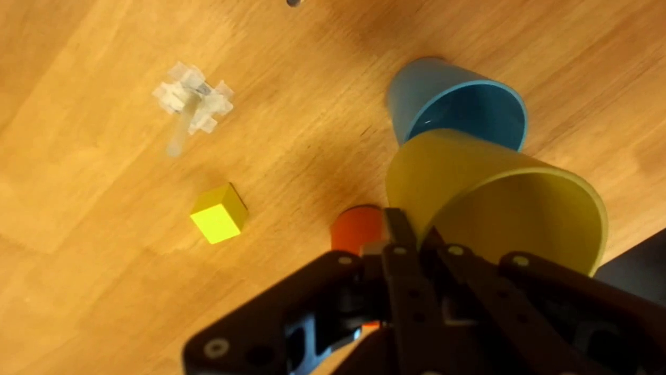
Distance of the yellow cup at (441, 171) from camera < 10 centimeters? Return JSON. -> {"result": false}
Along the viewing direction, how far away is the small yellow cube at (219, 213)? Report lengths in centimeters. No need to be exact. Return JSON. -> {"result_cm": 31}
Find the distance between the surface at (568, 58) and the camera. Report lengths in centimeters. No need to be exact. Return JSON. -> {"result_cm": 31}
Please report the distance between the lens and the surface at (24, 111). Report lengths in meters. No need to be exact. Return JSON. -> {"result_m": 0.27}
